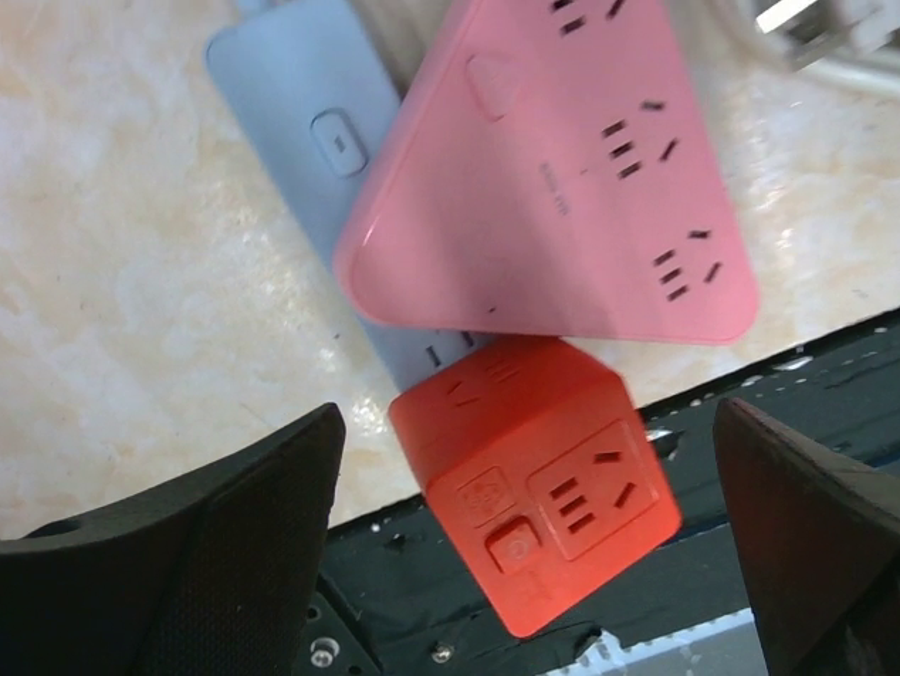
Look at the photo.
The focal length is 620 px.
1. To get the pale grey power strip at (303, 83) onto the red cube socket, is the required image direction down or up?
down
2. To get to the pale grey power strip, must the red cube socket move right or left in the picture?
left
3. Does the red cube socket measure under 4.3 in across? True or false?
True
